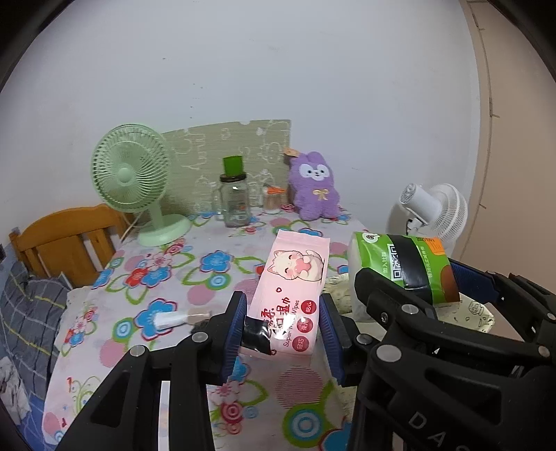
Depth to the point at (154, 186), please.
It's about 410mm away.
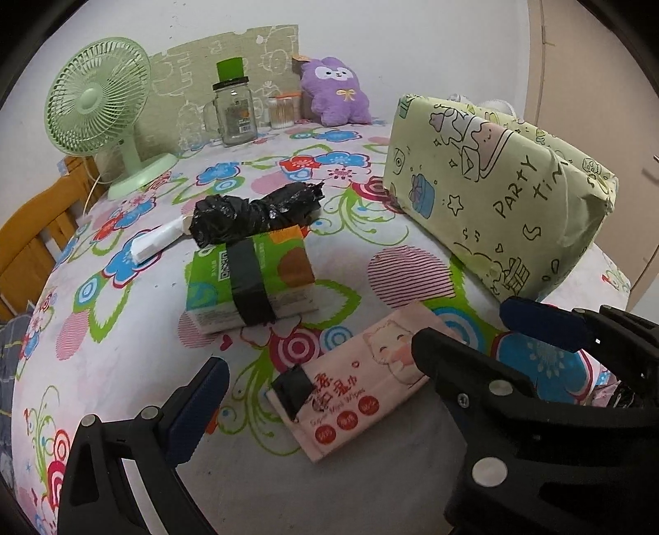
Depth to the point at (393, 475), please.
It's about 82mm away.
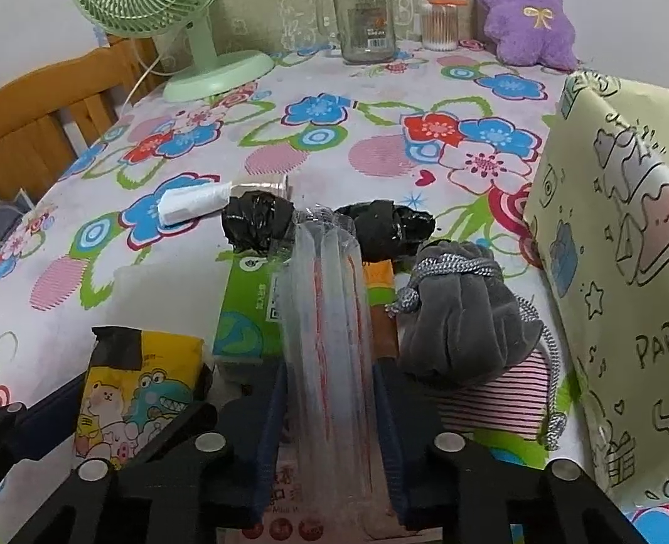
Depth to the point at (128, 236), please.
It's about 259mm away.
